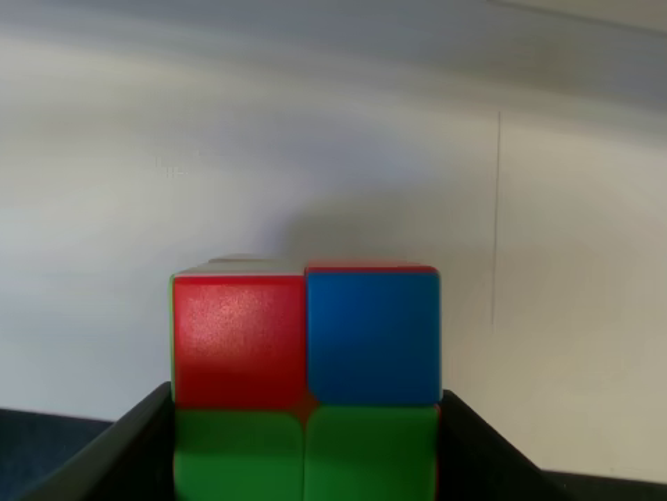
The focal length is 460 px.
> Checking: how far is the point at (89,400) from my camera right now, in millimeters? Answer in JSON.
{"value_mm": 180}
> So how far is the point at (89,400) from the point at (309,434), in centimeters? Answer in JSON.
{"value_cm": 13.9}
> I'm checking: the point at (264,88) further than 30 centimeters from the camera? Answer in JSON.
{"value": false}
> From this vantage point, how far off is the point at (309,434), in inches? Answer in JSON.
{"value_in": 3.2}
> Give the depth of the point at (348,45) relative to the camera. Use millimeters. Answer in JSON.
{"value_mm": 232}
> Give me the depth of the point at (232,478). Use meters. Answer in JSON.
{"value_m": 0.082}
